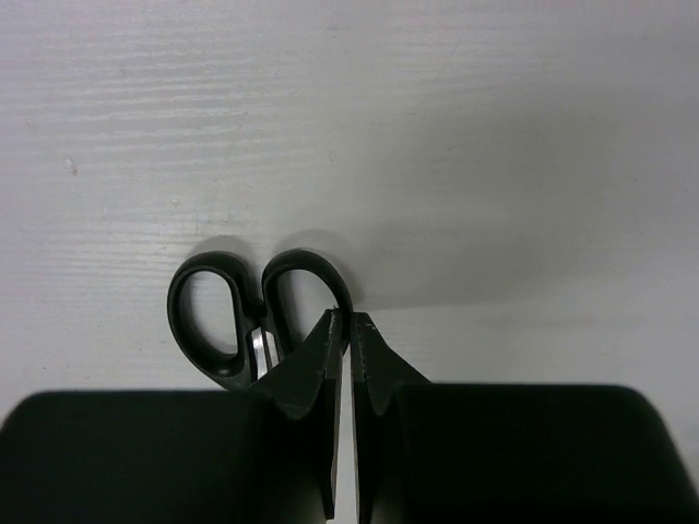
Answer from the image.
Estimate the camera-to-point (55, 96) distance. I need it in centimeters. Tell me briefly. In this image, the depth of point (55, 96) is roughly 12.2 centimeters.
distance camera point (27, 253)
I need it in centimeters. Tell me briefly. Seen from the camera, point (27, 253) lies at a depth of 14.3 centimeters.
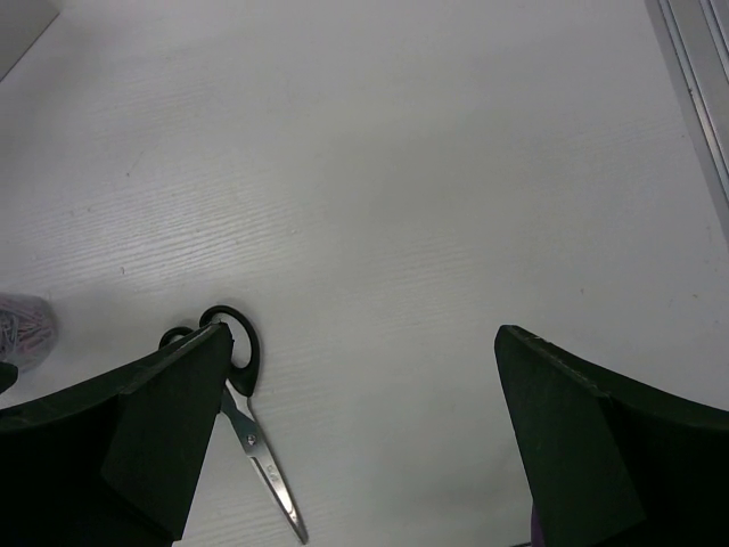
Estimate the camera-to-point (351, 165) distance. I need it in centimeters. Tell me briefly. In this image, the depth of point (351, 165) is roughly 30.6 centimeters.
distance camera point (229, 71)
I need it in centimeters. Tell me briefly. Seen from the camera, point (229, 71) lies at a depth of 32.0 centimeters.
